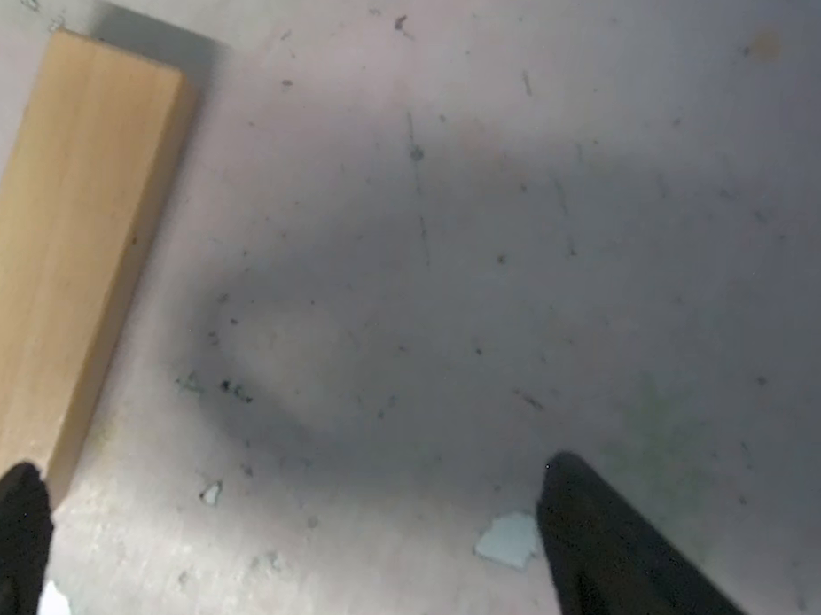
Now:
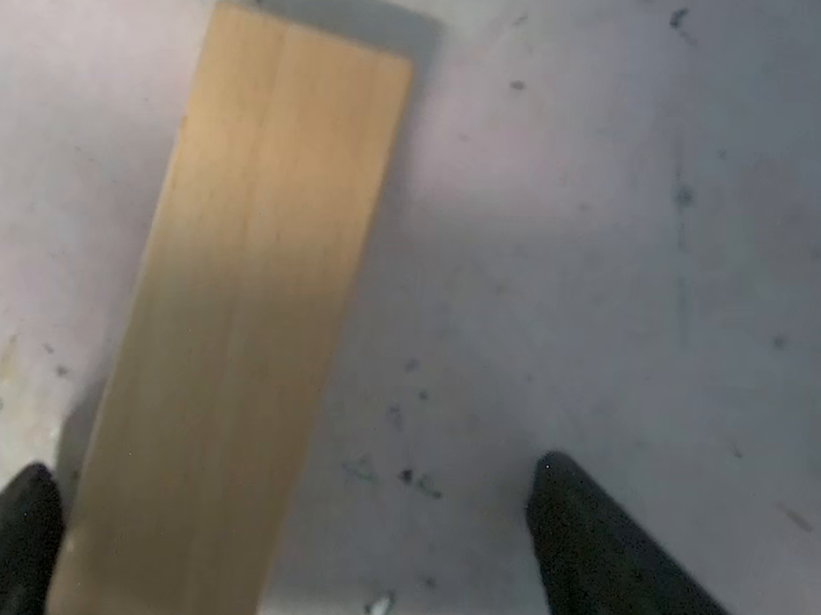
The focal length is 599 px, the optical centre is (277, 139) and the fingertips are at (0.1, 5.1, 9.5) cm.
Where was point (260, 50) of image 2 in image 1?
[78, 64]
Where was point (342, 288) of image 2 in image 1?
[126, 226]
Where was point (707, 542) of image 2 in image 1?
[463, 425]
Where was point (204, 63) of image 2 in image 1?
[40, 75]
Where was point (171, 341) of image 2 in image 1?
[3, 270]
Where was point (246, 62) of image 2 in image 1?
[68, 72]
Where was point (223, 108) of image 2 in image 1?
[50, 105]
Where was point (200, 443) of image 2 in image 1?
[21, 334]
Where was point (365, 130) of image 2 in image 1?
[147, 116]
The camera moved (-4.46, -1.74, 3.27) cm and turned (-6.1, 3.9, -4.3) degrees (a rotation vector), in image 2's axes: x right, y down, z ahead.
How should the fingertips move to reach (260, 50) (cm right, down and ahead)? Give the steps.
In image 1: (78, 64)
Lens distortion: small
With the camera's turn undone = (78, 64) rotated by (6.1, -3.9, 4.3) degrees = (36, -22)
Disparity in x = 36 − 260 = -224 px
Pixels from centre = 36 − 277 = -241 px
Depth = (focal length × move right − pixels from centre × move ahead) ÷ disparity = (599 × (-4.46) − (-241) × 3.27) ÷ (-224) = (-2671.54 − (-788.07)) ÷ (-224) = -1883.47 ÷ (-224) = 8.4 cm
Right of the camera = (x − centre x) × depth ÷ focal length = (260 − 277) × 8.4 ÷ 599 = -0.2 cm
Down from the camera = (y − centre y) × depth ÷ focal length = (50 − 139) × 8.4 ÷ 599 = -1.2 cm
Offset = (right, down, depth) − fingertips = (-0.2, -1.2, 8.4) − (0.1, 5.1, 9.5) = (-0.3, -6.3, -1.1) cm
Between the fingers? no
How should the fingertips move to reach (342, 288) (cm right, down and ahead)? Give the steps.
In image 1: (126, 226)
Lens distortion: small
With the camera's turn undone = (126, 226) rotated by (6.1, -3.9, 4.3) degrees = (80, 150)
Disparity in x = 80 − 342 = -262 px
Pixels from centre = 80 − 277 = -197 px
Depth = (focal length × move right − pixels from centre × move ahead) ÷ disparity = (599 × (-4.46) − (-197) × 3.27) ÷ (-262) = (-2671.54 − (-644.19)) ÷ (-262) = -2027.35 ÷ (-262) = 7.7 cm
Right of the camera = (x − centre x) × depth ÷ focal length = (342 − 277) × 7.7 ÷ 599 = 0.8 cm
Down from the camera = (y − centre y) × depth ÷ focal length = (288 − 139) × 7.7 ÷ 599 = 1.9 cm
Offset = (right, down, depth) − fingertips = (0.8, 1.9, 7.7) − (0.1, 5.1, 9.5) = (0.7, -3.2, -1.8) cm
Between the fingers? no
